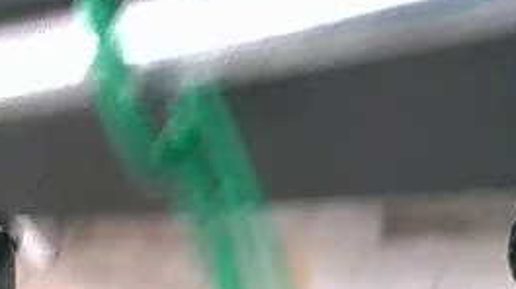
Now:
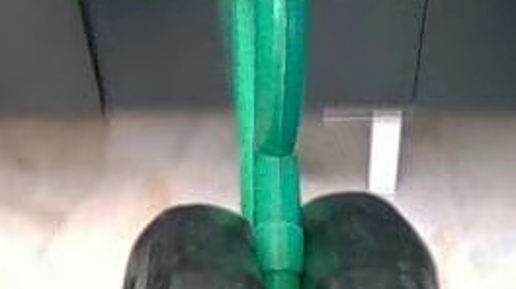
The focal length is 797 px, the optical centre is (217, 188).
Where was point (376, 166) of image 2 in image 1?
out of view
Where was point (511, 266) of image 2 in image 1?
out of view
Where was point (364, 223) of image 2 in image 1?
on the gripper
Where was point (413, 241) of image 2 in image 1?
on the gripper
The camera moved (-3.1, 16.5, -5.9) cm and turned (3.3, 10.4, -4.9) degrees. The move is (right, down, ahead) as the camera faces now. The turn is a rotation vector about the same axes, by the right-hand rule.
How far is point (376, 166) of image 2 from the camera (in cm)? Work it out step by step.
Match in image 1: out of view, so can't triangulate
Depth by eye ≈ 111.8 cm
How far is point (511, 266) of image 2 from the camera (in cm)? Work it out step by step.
Match in image 1: out of view, so can't triangulate
Depth by eye ≈ 104.1 cm
